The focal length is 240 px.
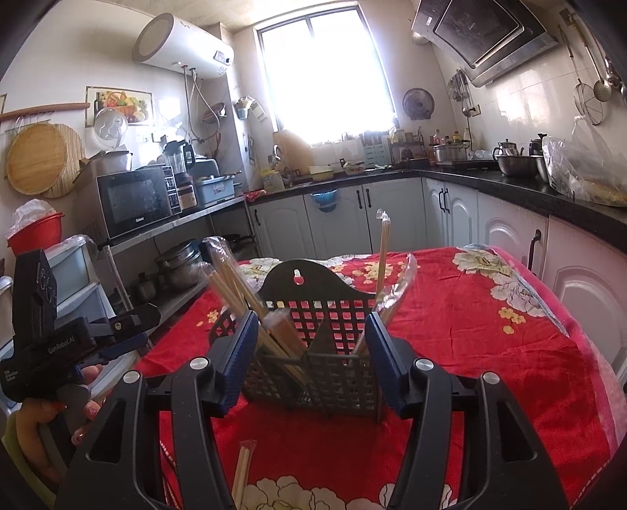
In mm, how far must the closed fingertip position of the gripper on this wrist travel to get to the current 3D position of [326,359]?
77

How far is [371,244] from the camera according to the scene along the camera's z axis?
1665 mm

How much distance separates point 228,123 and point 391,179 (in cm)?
143.7

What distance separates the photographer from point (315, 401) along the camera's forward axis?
227mm

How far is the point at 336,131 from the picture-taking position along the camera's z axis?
1.980 m

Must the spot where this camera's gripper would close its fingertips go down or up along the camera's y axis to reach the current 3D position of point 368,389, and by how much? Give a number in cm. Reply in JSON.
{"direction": "down", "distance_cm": 8.4}

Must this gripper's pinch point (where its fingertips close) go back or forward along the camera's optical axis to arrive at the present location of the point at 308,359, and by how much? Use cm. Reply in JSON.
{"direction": "forward", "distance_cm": 6.6}

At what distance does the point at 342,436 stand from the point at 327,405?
0.039m

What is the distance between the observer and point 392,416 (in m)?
0.202

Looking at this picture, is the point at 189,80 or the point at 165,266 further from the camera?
the point at 189,80

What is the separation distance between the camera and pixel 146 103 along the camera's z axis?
110.8 centimetres

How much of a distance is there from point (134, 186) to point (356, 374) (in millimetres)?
1093

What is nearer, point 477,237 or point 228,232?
point 477,237

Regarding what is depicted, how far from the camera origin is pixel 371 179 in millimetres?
1499

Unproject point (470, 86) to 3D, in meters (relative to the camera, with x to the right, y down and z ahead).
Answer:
(1.157, -1.256, 1.124)

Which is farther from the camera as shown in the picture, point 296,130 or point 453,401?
point 296,130

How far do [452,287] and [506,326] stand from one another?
0.478 ft

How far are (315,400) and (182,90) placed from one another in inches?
86.51

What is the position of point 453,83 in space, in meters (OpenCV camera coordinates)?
(1.172, -1.439, 1.324)

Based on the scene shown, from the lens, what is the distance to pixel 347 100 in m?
1.865

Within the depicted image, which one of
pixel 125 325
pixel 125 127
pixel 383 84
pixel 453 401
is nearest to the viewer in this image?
pixel 453 401

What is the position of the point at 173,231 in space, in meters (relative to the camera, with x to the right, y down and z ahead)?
(-0.937, -0.180, 1.434)

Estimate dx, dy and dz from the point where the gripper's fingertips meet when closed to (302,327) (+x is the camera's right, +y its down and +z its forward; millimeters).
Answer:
(-12, 46, 148)

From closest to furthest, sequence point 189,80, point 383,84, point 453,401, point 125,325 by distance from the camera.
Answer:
point 453,401 → point 125,325 → point 189,80 → point 383,84

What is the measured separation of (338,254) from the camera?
1741 millimetres

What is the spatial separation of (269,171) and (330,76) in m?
1.131

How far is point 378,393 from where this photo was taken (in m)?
0.192
